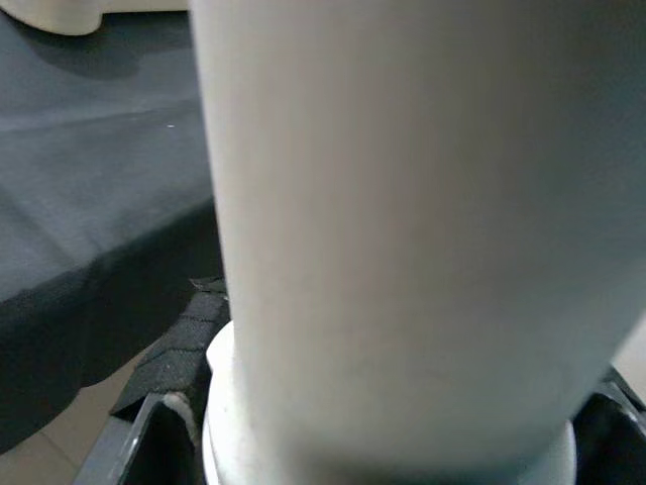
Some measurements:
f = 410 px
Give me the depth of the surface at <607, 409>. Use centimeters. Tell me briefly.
The surface at <607, 409> lies at roughly 6.3 centimeters from the camera.
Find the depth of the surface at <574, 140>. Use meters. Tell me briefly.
Seen from the camera, the surface at <574, 140> lies at a depth of 0.037 meters.
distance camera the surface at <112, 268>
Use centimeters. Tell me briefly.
The surface at <112, 268> lies at roughly 16.6 centimeters from the camera.
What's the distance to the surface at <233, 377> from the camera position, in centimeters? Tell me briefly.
The camera is separated from the surface at <233, 377> by 6.4 centimeters.
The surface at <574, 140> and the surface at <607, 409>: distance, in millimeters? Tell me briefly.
A string stretched from the surface at <574, 140> to the surface at <607, 409> would measure 48 millimeters.
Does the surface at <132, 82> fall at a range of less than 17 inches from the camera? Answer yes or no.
yes
